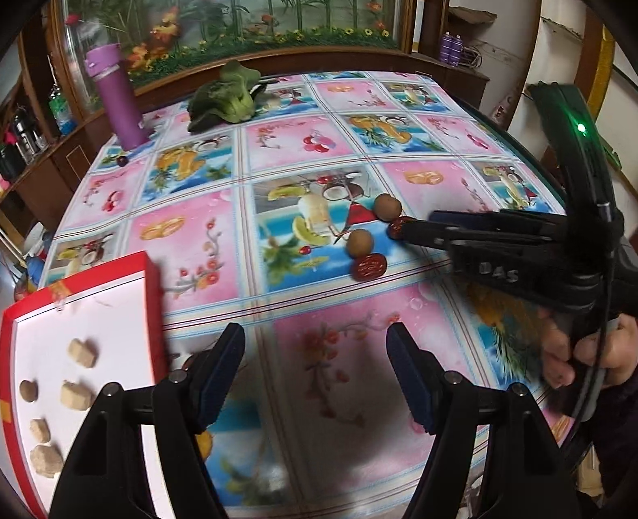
Question: Based on this photo, what's the distance between the small dark fruit at (122, 161) and the longans at (360, 243)?
Answer: 0.391 metres

Question: I'm checking: the longans at (360, 243) further than 0.3 metres from the camera? Write 1 for yes and 0 for no.
Answer: 0

Question: What distance is the red box at (153, 305) from the camera at?
Answer: 0.152 metres

